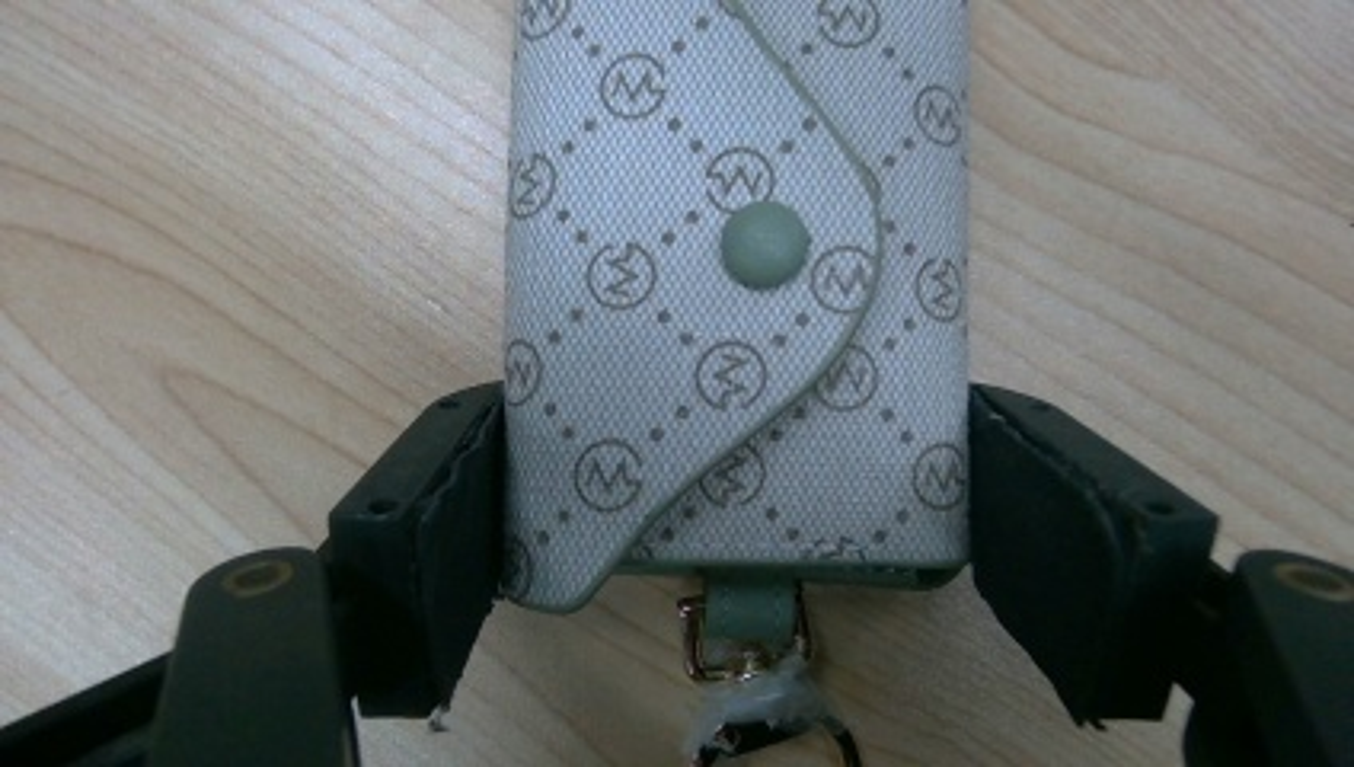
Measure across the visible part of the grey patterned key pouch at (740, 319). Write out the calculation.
Actual size ≈ 5.1 cm
Edges: (509, 319), (962, 319)
Size in the image = 962 - 509 = 453 px
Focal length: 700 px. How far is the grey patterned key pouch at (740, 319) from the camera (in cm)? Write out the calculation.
Distance from the camera = focal length · actual size / size in the image = 700 · 5.1 / 453 = 7.9 cm
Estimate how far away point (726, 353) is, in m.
0.073
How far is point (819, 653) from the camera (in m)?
0.106
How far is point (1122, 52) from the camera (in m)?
0.113
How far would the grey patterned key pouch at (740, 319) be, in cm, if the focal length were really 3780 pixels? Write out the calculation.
Distance from the camera = focal length · actual size / size in the image = 3780 · 5.1 / 453 = 42.6 cm
